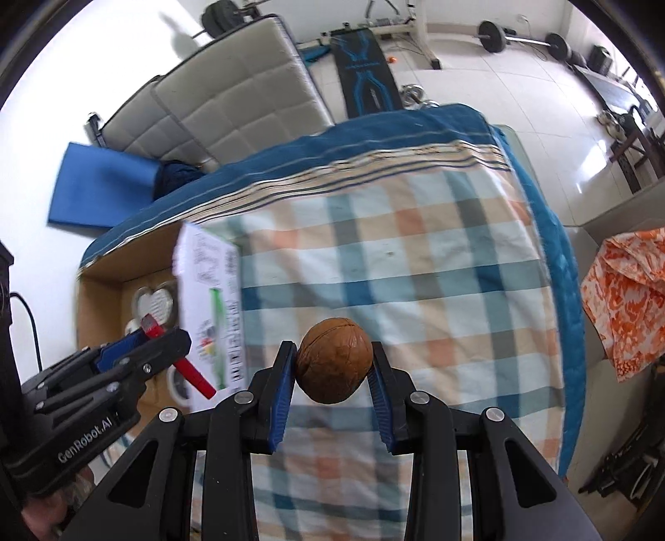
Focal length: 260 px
Quick one: depth of the walnut at (x=334, y=360) (cm)? Digits only.

10.4

At what distance from the camera does the surface at (x=279, y=171) appear (cm)? Digits only.

31.2

how far apart the walnut at (x=334, y=360) and the surface at (x=362, y=352)
In cm, please. Digits only.

1.3

Quick one: the surface at (x=178, y=331) nearer the lens than the surface at (x=440, y=332)?

Yes

Between the surface at (x=284, y=94) and the surface at (x=279, y=171), how far is it (cm)? Digits only.

40.9

